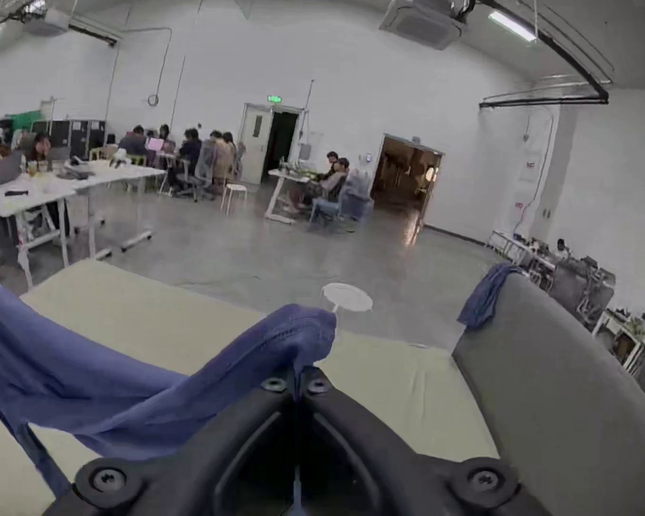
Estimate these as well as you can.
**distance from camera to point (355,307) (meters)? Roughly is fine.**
Point (355,307) sits about 1.53 meters away.

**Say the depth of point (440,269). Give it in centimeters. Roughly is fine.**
Maybe 430 centimeters.

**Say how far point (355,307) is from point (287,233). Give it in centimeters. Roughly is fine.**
257 centimeters or so.

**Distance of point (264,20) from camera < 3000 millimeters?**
No.

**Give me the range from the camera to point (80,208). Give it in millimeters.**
Around 2220 millimeters.

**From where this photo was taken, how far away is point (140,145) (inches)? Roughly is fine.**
Approximately 145 inches.

